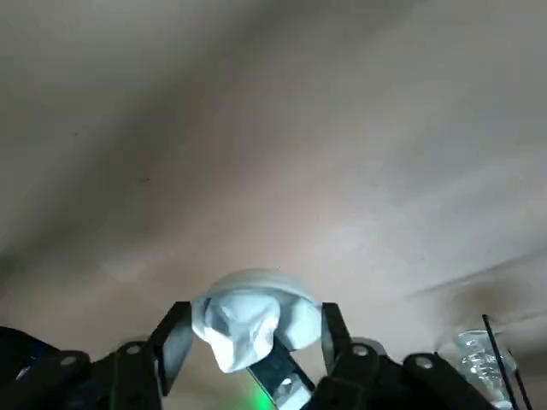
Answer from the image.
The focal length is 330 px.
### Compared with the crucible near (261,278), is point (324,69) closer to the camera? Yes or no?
No

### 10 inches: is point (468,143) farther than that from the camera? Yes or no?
Yes

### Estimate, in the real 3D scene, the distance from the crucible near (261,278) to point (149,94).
9.8 inches

